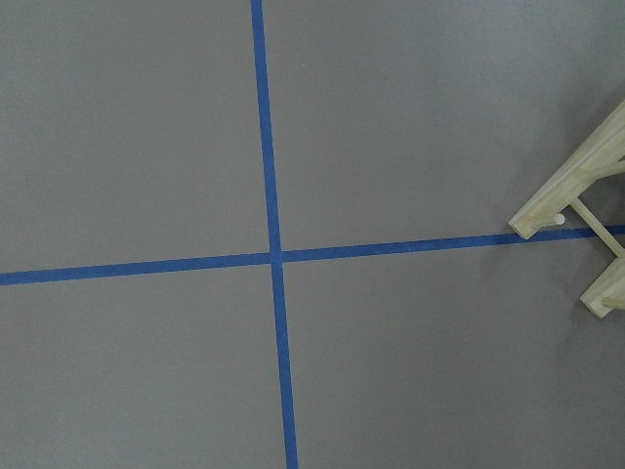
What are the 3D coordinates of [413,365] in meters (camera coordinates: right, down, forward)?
(0.091, 0.116, 0.409)

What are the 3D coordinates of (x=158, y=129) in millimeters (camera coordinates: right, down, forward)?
(-133, -93, 392)

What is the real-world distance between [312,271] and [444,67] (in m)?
0.224

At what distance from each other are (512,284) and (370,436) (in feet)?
0.620

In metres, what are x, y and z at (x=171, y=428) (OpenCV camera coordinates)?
(-0.120, 0.162, 0.385)

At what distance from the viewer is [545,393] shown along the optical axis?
42.1 cm

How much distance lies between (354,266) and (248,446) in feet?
0.590

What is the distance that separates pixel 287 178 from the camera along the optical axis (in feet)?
1.321

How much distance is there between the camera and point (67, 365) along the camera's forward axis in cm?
37.8

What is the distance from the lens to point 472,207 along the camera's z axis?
0.420m

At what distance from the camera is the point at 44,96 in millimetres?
383

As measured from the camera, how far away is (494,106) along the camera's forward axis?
42.5 cm

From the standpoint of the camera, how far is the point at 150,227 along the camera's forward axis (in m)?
0.389

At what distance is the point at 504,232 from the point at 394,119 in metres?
0.146

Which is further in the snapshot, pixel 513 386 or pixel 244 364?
pixel 513 386

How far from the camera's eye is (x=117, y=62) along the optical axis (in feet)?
1.281

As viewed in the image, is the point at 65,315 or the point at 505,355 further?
the point at 505,355

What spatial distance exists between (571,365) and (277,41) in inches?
15.88

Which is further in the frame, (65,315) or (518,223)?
(518,223)

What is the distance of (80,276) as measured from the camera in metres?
0.381

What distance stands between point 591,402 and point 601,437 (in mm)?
35
